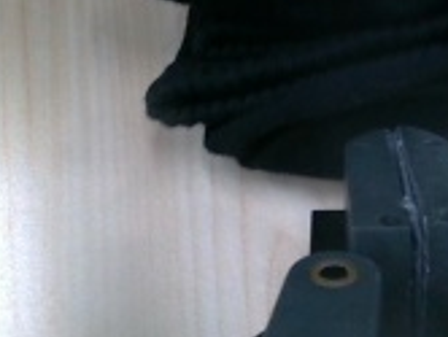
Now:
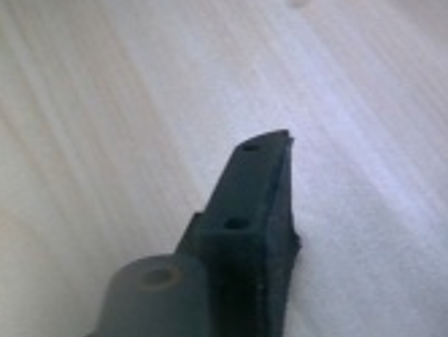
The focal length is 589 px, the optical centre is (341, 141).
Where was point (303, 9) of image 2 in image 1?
out of view
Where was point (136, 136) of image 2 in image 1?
hidden
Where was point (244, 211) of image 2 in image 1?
on the gripper
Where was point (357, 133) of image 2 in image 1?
out of view
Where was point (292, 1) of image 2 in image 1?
out of view
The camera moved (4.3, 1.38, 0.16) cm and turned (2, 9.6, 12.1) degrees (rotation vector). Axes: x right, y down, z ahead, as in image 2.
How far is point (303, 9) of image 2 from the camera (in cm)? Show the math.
In image 1: out of view, so can't triangulate
Depth by eye: about 14.5 cm
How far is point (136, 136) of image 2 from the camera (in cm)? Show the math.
In image 1: hidden, so can't triangulate
Depth by eye: about 12.9 cm
